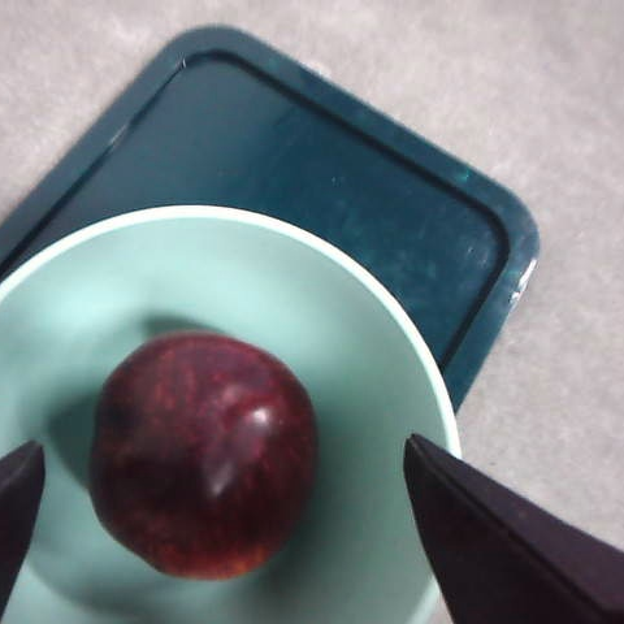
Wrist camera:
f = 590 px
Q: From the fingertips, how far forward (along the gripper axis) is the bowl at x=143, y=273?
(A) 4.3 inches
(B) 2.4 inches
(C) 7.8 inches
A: (B) 2.4 inches
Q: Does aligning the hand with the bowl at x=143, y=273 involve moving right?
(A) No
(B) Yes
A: (A) No
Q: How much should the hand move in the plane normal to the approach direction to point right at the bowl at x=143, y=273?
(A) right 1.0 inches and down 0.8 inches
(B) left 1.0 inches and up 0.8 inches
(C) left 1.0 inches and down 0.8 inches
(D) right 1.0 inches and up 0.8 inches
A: (B) left 1.0 inches and up 0.8 inches
